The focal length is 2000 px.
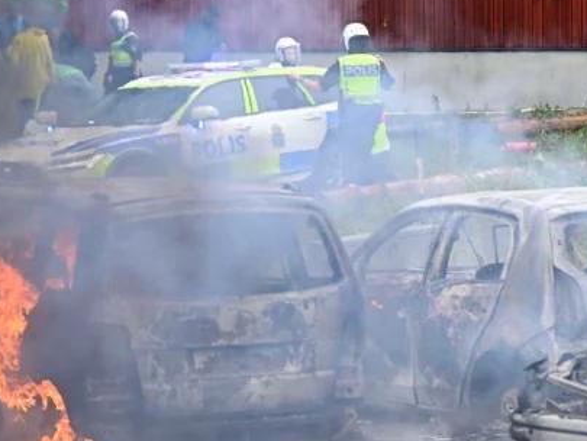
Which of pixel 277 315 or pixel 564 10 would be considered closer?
pixel 277 315

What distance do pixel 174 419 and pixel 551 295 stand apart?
7.42 feet

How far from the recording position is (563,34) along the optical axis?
3314 cm

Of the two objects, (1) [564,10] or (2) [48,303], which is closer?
(2) [48,303]

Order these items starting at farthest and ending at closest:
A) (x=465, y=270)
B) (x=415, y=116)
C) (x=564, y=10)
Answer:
(x=564, y=10), (x=415, y=116), (x=465, y=270)

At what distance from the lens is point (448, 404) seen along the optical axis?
37.3 feet

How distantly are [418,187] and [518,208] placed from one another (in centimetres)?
745

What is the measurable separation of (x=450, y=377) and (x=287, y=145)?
916 centimetres

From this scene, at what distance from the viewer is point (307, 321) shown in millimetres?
10626

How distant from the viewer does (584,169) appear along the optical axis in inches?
771

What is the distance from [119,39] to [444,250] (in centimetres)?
1128

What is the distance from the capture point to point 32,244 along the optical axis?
10720 mm

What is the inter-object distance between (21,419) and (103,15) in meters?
19.4

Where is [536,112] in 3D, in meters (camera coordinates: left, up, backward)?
(-3.48, 1.55, -28.55)

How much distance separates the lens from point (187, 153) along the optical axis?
19580 mm

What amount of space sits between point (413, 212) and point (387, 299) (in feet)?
2.12

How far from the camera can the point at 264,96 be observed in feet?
67.4

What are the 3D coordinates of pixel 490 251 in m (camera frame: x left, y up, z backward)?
(-1.54, -0.24, -15.57)

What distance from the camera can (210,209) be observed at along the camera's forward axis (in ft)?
35.3

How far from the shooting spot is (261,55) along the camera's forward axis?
96.5 ft

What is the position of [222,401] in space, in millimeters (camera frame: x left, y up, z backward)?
(365, -930, -10351)

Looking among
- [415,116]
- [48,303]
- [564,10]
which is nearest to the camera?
[48,303]

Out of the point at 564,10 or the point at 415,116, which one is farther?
the point at 564,10
